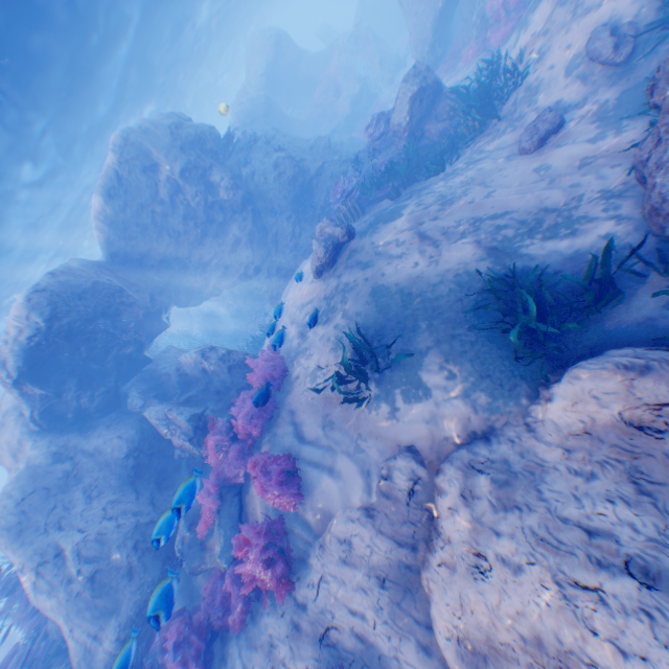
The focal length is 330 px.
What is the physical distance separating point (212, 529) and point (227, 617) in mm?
1950

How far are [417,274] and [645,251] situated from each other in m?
3.78

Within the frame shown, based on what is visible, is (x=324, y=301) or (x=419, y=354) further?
(x=324, y=301)

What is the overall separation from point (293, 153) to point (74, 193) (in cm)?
1452

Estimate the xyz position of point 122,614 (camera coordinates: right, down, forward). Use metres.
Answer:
(-4.98, 6.58, 7.87)

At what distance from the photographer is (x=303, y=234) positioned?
15.7m

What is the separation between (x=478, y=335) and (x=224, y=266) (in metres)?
13.1

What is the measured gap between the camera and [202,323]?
102 ft

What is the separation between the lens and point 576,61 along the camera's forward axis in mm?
8320

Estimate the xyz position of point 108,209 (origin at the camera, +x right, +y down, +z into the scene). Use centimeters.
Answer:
(-884, -488, 1306)

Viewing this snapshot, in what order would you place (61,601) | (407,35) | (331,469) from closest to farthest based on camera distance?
(331,469) → (61,601) → (407,35)

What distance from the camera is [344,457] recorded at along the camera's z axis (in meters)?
6.70

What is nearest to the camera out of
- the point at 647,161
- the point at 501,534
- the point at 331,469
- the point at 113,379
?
the point at 501,534

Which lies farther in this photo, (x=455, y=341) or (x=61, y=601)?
(x=61, y=601)

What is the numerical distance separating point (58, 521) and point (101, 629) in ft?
9.35

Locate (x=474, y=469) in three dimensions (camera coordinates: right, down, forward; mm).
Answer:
(2109, 2046, 5055)

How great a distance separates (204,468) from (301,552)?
504 cm

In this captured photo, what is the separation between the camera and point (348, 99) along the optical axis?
997 inches

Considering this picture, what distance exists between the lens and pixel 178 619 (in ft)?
22.0

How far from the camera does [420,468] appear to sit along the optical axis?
592 cm

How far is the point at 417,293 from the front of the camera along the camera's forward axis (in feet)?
24.0

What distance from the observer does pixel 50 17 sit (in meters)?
10.8
